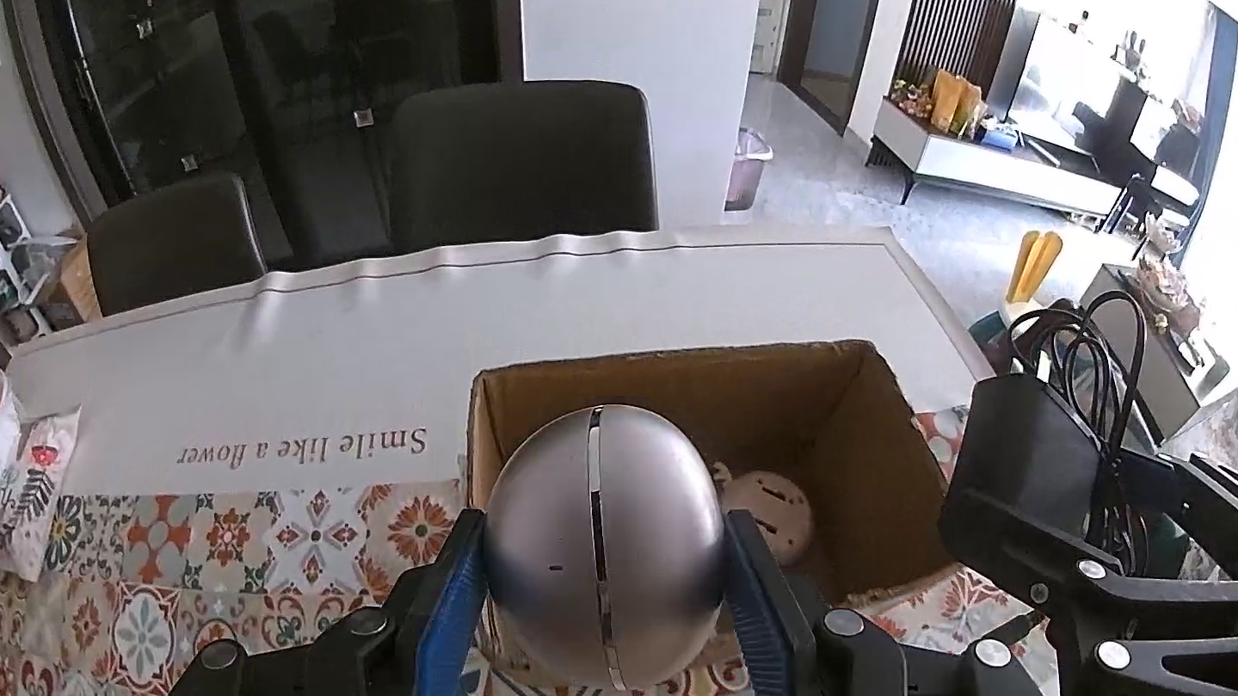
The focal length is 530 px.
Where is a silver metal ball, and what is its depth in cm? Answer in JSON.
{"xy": [602, 515], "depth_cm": 9.7}
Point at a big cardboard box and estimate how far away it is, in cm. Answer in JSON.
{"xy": [822, 414], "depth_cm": 33.7}
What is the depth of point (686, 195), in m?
1.504
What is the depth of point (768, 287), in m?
0.541
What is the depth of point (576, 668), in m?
0.099
